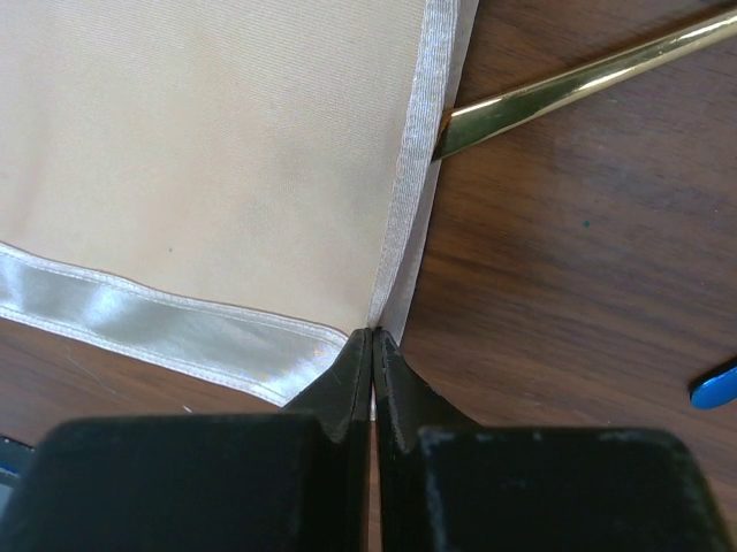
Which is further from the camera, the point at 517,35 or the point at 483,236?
the point at 483,236

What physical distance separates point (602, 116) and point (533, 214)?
2.8 centimetres

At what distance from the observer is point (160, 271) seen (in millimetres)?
168

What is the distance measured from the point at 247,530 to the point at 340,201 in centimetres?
10.6

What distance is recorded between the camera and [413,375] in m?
0.10

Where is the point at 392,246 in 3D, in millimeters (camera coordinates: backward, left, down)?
(-131, -4, -11)

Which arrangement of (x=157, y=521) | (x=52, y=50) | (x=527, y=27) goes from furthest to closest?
1. (x=52, y=50)
2. (x=527, y=27)
3. (x=157, y=521)

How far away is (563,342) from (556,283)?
0.02 meters

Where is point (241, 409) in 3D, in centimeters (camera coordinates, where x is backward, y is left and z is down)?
(-22.4, 6.8, 6.3)

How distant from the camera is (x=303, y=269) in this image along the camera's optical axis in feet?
0.49

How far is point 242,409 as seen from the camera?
22.4 cm

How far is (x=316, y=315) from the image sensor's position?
15.9 centimetres

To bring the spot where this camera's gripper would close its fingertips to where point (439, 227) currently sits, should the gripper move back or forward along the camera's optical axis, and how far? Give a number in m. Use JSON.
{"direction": "back", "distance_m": 0.024}

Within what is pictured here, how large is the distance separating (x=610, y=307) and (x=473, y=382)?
56mm

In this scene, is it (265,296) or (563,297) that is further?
(265,296)

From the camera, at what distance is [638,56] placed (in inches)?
3.41

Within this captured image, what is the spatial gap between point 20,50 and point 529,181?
14.0 centimetres

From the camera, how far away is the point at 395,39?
97 millimetres

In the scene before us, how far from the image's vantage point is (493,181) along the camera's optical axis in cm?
11.2

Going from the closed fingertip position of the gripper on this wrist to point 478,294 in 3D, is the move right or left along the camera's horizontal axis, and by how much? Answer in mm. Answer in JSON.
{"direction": "right", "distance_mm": 32}

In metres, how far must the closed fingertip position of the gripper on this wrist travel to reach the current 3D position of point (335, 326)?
0.02

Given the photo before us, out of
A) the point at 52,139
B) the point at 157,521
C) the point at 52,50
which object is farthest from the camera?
the point at 52,139

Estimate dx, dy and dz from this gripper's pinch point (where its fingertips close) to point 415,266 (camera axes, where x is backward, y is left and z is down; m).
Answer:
(0.015, -0.012, -0.023)

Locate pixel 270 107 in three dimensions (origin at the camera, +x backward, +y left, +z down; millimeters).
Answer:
(-115, 27, -45)

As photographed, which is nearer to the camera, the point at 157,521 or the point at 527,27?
the point at 157,521

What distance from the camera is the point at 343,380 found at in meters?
0.10

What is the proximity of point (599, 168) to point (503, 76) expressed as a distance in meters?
0.03
